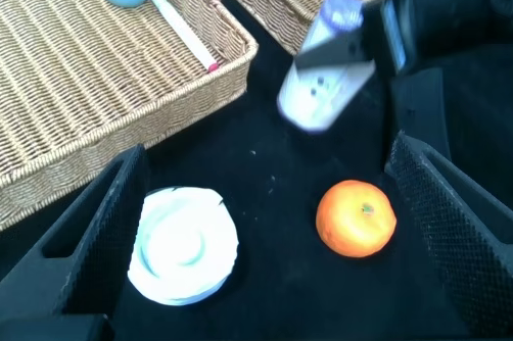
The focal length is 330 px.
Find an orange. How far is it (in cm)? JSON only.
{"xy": [355, 220], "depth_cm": 30.5}
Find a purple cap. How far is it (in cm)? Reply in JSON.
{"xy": [341, 14], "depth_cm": 26.0}
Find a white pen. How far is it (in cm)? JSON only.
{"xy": [189, 38], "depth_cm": 41.8}
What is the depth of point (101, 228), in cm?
8.4
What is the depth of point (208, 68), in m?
0.404
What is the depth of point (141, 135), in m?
0.333
